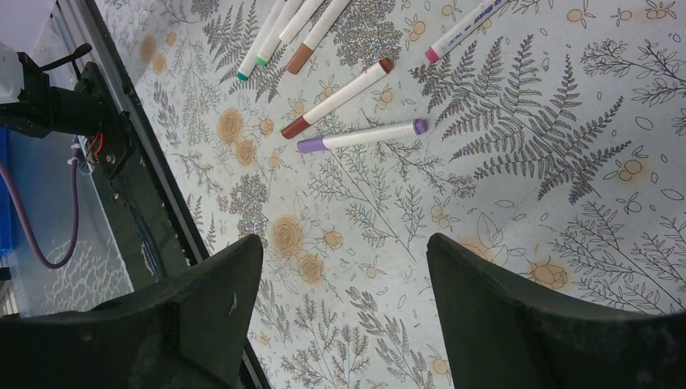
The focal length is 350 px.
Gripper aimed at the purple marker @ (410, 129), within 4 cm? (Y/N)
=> N.
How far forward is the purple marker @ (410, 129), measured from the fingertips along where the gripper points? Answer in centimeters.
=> Close to 13.6 cm.
